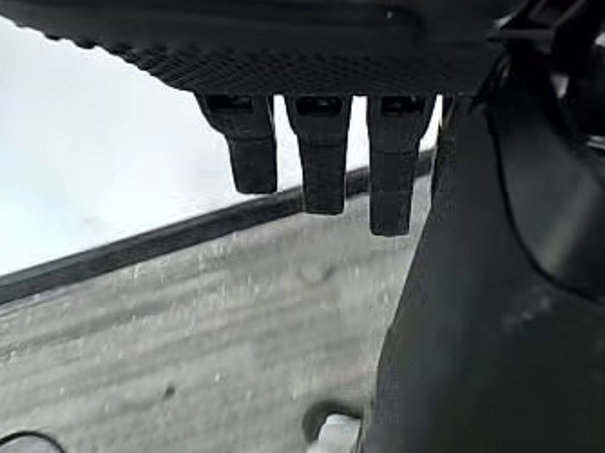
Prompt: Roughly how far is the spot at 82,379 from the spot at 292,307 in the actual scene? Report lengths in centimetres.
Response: around 23.6 centimetres

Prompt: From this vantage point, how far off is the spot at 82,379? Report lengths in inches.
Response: around 25.1 inches

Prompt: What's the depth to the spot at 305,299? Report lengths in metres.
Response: around 0.621 metres

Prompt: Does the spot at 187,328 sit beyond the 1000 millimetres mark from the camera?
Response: no

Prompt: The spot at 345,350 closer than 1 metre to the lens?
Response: yes

